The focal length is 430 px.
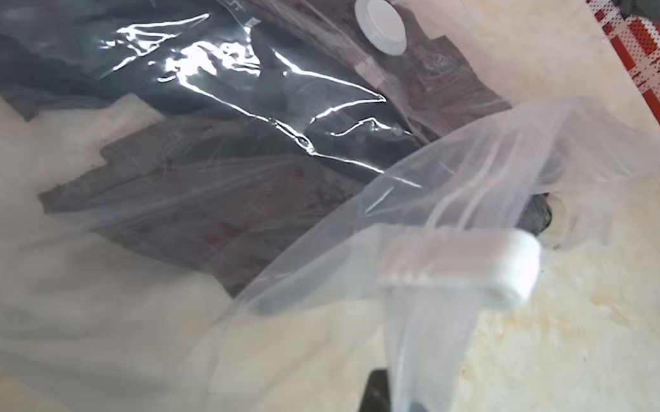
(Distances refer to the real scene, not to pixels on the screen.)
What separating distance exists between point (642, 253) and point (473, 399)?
289 millimetres

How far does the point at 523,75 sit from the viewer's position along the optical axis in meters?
0.471

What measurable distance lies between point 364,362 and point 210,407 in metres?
0.084

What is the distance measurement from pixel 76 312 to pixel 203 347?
2.26 inches

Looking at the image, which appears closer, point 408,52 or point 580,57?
point 408,52

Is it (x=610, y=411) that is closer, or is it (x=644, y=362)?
(x=610, y=411)

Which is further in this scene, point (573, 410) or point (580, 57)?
point (580, 57)

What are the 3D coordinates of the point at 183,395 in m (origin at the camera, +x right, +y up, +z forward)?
(-0.065, -0.080, 0.223)

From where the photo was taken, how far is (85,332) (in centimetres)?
21.9

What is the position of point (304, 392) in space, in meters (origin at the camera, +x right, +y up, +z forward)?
(-0.011, -0.089, 0.244)

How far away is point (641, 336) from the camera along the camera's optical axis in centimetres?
37.4

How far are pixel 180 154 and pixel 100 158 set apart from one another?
0.038m

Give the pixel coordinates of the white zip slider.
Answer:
(463, 266)

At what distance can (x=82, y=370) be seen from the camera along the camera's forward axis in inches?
8.40

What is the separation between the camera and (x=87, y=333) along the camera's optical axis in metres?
0.219

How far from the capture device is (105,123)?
0.822 feet

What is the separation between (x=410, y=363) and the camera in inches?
3.39

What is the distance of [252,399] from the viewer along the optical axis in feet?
0.766
